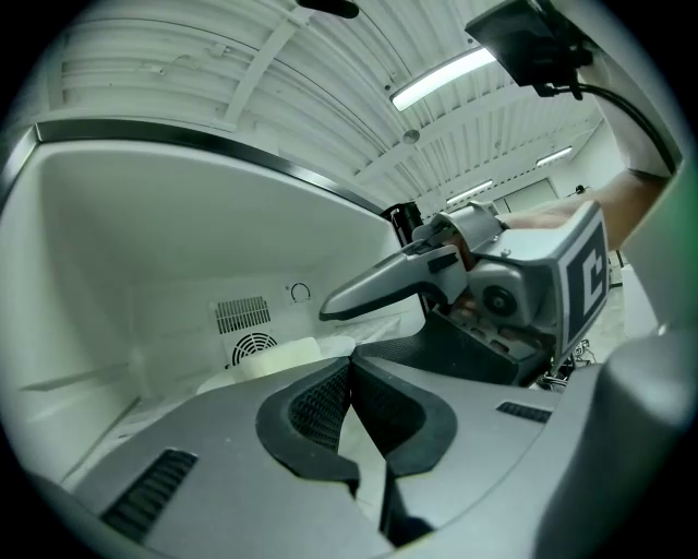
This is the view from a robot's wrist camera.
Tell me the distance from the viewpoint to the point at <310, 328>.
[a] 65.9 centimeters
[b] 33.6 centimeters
[b] 33.6 centimeters
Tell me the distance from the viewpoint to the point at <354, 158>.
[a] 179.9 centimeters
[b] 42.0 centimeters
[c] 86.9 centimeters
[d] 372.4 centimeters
[d] 372.4 centimeters
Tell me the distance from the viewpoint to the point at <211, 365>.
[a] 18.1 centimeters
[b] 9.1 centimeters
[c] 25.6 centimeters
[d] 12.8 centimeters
[a] 18.1 centimeters
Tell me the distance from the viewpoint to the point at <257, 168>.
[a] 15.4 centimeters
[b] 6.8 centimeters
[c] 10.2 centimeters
[c] 10.2 centimeters
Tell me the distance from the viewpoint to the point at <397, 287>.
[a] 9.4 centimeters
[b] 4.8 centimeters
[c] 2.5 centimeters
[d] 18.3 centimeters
[a] 9.4 centimeters
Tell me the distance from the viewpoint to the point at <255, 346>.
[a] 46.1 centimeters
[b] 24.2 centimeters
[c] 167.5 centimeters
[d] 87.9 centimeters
[b] 24.2 centimeters
